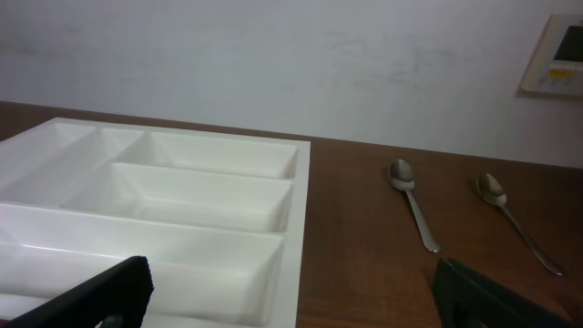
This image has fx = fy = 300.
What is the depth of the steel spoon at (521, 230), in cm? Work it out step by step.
Actual span ≈ 17.6 cm
Edges: (480, 175), (552, 272)
Span in the image = √((552 - 480)² + (272 - 175)²) = 121 px
Distance from the camera = focal length · actual span / span in the image = 300 · 17.6 / 121 = 43.6 cm
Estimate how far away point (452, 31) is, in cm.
51.8
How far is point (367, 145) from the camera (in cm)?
61.2
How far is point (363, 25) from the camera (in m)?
0.533
